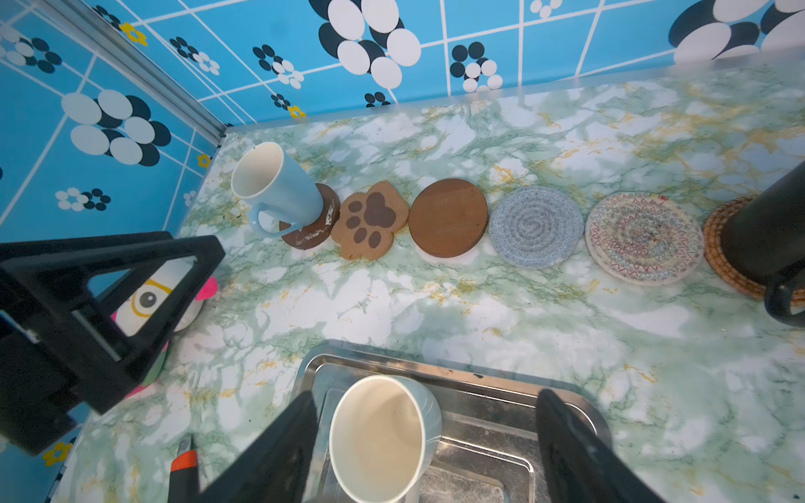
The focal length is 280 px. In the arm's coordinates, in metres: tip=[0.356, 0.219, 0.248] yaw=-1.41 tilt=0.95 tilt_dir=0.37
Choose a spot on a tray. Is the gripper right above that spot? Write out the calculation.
Tray: at (479, 378)
Where the gripper would land: (479, 400)
Gap right in the image ≈ 0.002 m
Gap up in the image ≈ 0.019 m
Image right, in the arm's axes = (cos(yaw), sin(yaw)) = (cos(-1.41), sin(-1.41)) = (0.160, -0.987)
Image up, in the arm's axes = (-sin(yaw), cos(yaw)) = (0.987, 0.160)
Move = gap right · image right + gap up · image up = 0.002 · (0.160, -0.987) + 0.019 · (0.987, 0.160) = (0.019, 0.001) m
Goal = tip + move = (0.356, 0.219) + (0.019, 0.001) = (0.375, 0.220) m
Length of the move = √(0.019² + 0.001²) = 0.019 m
Lined up (within 0.02 m)? 0.019 < 0.02, so yes
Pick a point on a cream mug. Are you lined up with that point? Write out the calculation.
Cream mug: at (378, 435)
Where the gripper would land: (479, 400)
Gap right in the image ≈ -0.097 m
Gap up in the image ≈ -0.030 m
Image right, in the arm's axes = (cos(yaw), sin(yaw)) = (cos(-1.41), sin(-1.41)) = (0.160, -0.987)
Image up, in the arm's axes = (-sin(yaw), cos(yaw)) = (0.987, 0.160)
Move = gap right · image right + gap up · image up = -0.097 · (0.160, -0.987) + (-0.030) · (0.987, 0.160) = (-0.045, 0.091) m
Goal = tip + move = (0.356, 0.219) + (-0.045, 0.091) = (0.311, 0.310) m
Length of the move = √((-0.045)² + 0.091²) = 0.102 m
Lined up (within 0.02 m)? 0.102 ≥ 0.02, so no
